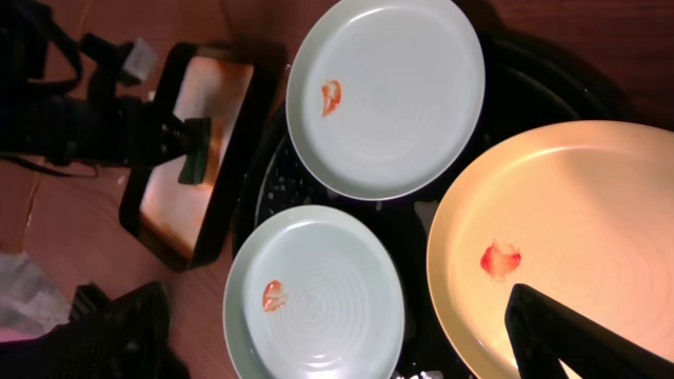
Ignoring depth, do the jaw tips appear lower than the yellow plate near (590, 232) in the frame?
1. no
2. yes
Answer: 2.
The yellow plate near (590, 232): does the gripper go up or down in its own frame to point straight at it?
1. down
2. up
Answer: 1.
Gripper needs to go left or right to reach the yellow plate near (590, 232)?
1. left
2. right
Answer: 2.
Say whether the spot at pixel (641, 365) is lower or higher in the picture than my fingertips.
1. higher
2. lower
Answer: 2.
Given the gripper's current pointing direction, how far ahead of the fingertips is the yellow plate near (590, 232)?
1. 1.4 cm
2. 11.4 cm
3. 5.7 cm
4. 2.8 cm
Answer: 2.
